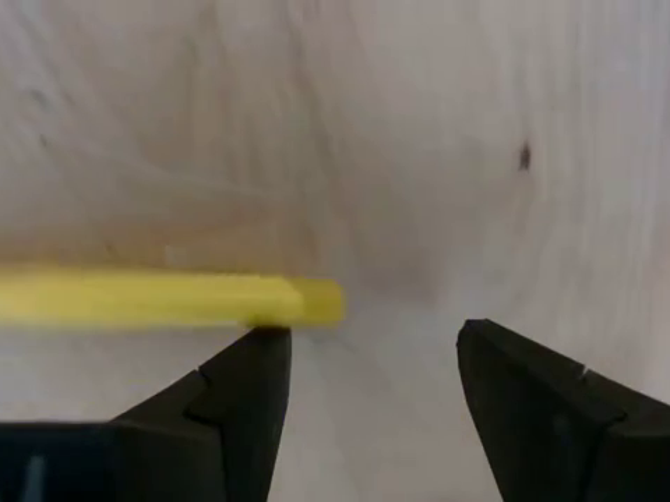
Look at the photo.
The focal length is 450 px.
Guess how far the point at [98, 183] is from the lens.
From where the picture was taken, the point at [98, 183] is about 0.094 metres away.
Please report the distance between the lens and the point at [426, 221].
The point at [426, 221] appears at a camera distance of 0.111 metres.
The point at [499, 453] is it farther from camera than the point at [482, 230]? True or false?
False
